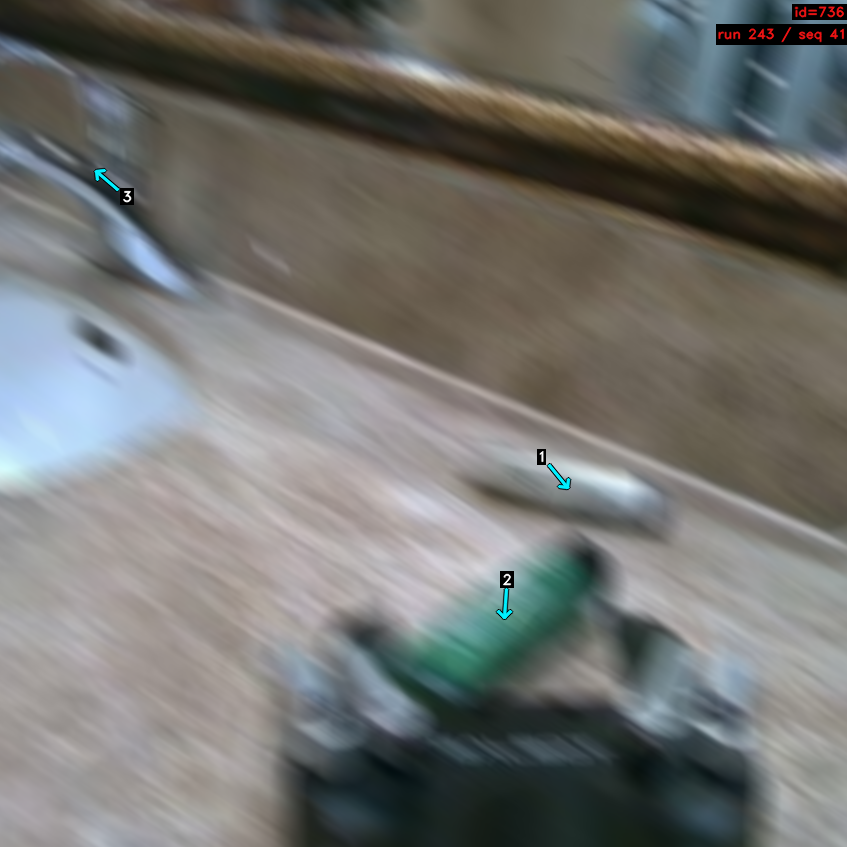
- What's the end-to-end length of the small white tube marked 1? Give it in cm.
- It comes to about 11.5 cm.
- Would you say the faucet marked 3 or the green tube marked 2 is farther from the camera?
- Looks like the faucet.
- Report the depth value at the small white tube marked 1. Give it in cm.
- Depth: 33.4 cm.
